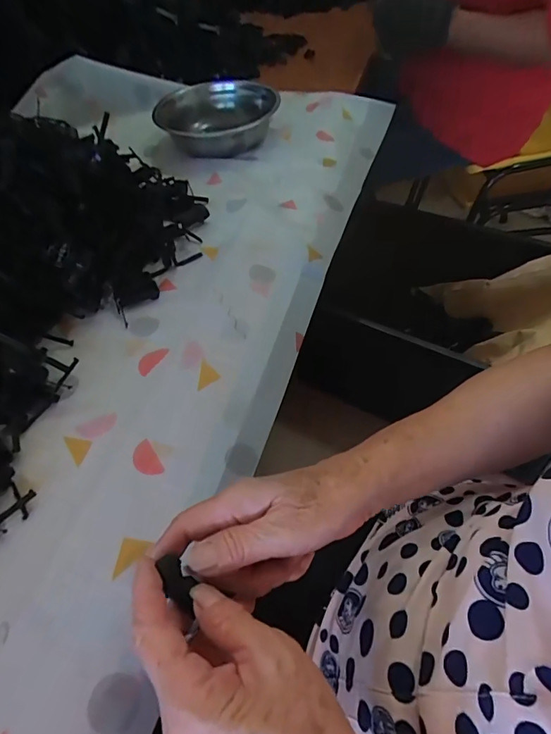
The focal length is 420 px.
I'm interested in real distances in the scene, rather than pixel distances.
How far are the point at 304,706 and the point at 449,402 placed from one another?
0.713 ft

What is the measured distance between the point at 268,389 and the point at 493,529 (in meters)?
0.219

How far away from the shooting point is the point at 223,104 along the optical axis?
74.1cm

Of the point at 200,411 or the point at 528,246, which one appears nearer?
the point at 200,411

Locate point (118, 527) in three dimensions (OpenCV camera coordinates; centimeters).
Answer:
(-12.5, 12.7, 33.6)

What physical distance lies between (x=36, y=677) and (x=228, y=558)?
164 millimetres

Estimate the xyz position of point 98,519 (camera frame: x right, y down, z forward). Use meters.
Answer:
(-0.142, 0.122, 0.341)

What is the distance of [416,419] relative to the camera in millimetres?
306

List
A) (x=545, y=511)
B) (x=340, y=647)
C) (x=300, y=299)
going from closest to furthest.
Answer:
(x=545, y=511) < (x=340, y=647) < (x=300, y=299)

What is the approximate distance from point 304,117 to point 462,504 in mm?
674

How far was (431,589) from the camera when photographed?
0.278 meters

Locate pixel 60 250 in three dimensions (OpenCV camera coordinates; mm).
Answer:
(-230, -125, 455)

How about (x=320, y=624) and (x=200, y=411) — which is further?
(x=200, y=411)

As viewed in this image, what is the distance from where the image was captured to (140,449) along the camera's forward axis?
0.380m

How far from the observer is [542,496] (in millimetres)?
238

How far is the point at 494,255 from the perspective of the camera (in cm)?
107.3

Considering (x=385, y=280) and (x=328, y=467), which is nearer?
(x=328, y=467)

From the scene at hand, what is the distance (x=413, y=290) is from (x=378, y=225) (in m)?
0.234

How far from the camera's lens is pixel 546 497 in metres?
0.235

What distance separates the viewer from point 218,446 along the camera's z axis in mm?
383

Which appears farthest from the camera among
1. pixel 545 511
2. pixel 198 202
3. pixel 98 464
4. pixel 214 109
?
pixel 214 109

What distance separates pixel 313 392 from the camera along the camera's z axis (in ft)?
3.445

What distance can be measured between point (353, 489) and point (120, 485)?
20.6 centimetres
